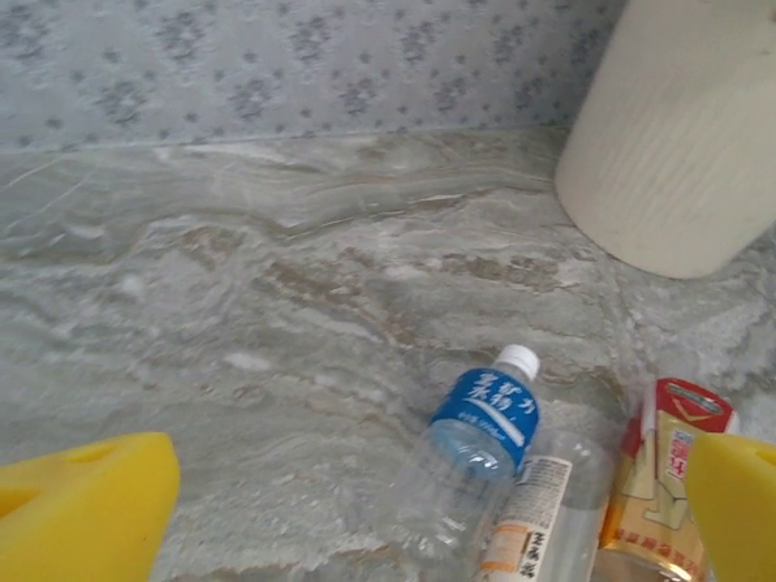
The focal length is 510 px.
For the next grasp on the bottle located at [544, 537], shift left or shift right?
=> Right
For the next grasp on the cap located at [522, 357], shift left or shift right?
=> Right
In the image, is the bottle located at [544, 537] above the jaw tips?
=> No
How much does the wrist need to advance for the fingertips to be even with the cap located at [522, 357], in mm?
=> Approx. 237 mm
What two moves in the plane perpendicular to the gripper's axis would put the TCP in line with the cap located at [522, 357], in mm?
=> Right by 68 mm; down by 144 mm
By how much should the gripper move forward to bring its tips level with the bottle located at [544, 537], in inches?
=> Approx. 4.8 in
